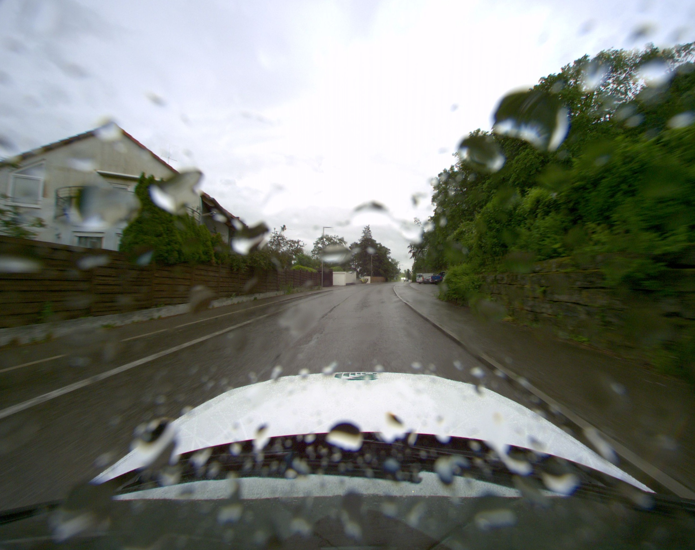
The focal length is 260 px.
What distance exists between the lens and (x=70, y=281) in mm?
6303

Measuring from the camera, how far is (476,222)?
10.7 meters

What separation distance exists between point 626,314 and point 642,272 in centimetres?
81

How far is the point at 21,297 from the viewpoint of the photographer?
5419 mm

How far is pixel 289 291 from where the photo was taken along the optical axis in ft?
71.9

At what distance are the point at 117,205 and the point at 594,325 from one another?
1528 cm

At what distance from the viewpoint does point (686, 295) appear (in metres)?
3.78

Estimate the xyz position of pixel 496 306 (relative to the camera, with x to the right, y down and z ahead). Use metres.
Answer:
(4.98, 1.11, 9.00)

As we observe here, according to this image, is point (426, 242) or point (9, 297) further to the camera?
point (426, 242)

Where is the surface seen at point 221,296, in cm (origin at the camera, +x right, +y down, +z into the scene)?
(-643, 110, 1272)

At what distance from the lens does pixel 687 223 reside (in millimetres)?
4187

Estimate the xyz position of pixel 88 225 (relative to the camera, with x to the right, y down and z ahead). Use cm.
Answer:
(-998, -178, 985)

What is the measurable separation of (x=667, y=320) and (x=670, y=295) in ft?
1.25

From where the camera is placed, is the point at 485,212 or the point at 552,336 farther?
the point at 485,212

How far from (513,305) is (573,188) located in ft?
11.5

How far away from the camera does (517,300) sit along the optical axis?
7.75 metres

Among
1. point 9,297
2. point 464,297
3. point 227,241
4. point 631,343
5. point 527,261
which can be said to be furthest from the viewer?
point 227,241

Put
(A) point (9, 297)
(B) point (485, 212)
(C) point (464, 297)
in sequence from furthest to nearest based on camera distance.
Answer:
(C) point (464, 297) > (B) point (485, 212) > (A) point (9, 297)

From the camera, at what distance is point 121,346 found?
582 cm

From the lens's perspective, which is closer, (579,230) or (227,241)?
(579,230)

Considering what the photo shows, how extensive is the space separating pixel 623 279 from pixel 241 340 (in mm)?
7611

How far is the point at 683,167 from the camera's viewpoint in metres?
4.51

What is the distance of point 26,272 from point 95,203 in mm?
6004
